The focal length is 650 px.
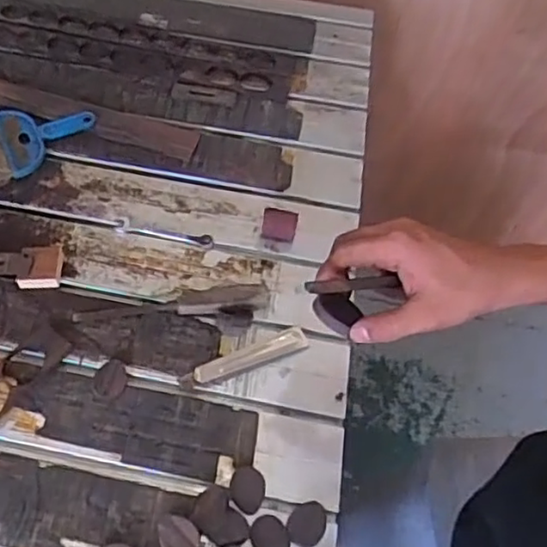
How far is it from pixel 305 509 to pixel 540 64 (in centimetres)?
115.5

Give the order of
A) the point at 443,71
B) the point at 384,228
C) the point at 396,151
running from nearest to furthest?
the point at 384,228, the point at 443,71, the point at 396,151

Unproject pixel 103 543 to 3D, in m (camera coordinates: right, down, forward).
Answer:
(-0.166, 0.261, 0.626)

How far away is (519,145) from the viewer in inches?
61.12

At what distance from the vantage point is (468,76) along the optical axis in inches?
57.92

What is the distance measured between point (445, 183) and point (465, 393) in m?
0.514

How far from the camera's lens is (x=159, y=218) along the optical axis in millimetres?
844

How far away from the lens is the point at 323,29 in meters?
1.099

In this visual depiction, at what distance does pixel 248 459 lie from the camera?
69.3cm

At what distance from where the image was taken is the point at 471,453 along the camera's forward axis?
0.752 metres

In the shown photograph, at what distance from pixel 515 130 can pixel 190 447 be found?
1.172 m

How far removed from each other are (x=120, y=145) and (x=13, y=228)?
0.637 ft

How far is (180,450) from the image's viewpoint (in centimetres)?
68.6

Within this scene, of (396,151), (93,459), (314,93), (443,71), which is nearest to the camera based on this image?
(93,459)

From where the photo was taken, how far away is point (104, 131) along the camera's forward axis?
899 mm

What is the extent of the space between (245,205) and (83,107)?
281mm

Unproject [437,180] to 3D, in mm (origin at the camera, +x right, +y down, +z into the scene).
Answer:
(405, -237, 1682)

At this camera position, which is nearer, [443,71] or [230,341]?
[230,341]

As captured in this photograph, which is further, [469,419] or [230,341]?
[469,419]

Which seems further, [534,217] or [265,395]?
[534,217]

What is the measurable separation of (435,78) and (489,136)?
0.709ft

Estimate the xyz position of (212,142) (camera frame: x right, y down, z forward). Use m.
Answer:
(-0.089, -0.189, 0.920)

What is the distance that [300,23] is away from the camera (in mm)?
1100
